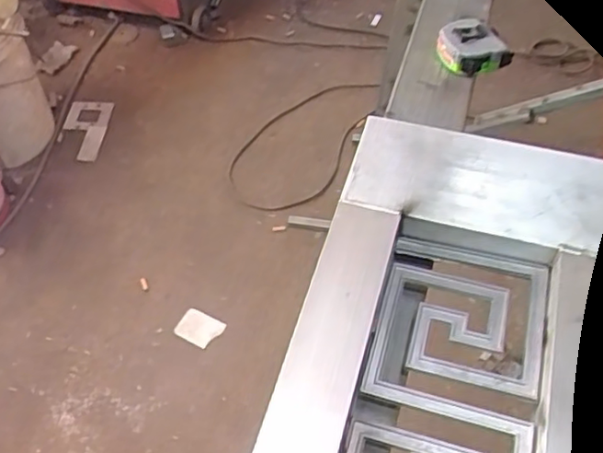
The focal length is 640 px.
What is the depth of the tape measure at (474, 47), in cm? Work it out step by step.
Endpoints: (436, 52), (513, 52)
Physical span ~ 8.3 cm
Apparent span = 513 - 436 = 77 px
Distance from the camera = focal length * physical span / apparent span = 640 * 8.3 / 77 = 69.0 cm
